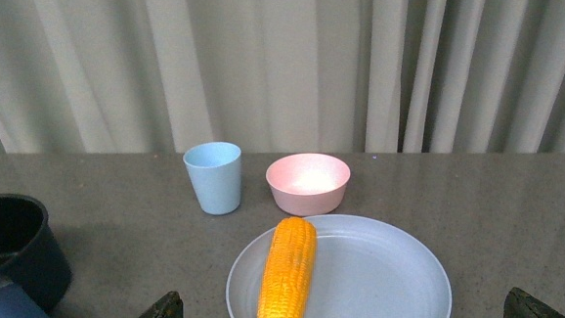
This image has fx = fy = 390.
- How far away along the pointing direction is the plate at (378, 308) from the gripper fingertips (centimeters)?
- Still 22.0 centimeters.
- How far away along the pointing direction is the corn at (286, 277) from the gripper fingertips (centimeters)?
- Still 22.0 centimeters.
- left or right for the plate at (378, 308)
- I'm going with right.
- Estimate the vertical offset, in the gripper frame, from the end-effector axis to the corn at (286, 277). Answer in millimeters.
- The up/down move of the end effector in its own frame that lines it up with the corn at (286, 277) is 173 millimeters down.
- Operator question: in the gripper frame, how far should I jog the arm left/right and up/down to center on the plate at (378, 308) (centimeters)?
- It's 6.1 centimeters right and 21.4 centimeters down in the gripper's frame.
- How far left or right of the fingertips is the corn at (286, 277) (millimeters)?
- It's 31 millimeters left.
